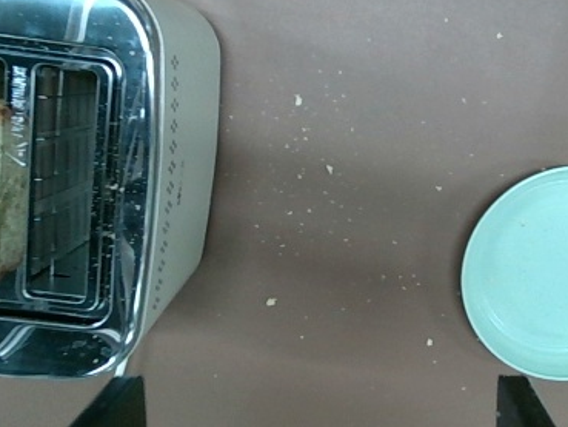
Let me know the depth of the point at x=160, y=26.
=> Approx. 34.9 centimetres
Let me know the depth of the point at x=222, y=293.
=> Approx. 56.5 centimetres
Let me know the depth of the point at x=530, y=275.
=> Approx. 52.3 centimetres
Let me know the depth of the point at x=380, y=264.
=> Approx. 54.2 centimetres
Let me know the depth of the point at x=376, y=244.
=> Approx. 53.8 centimetres
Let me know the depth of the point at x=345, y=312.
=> Approx. 55.7 centimetres
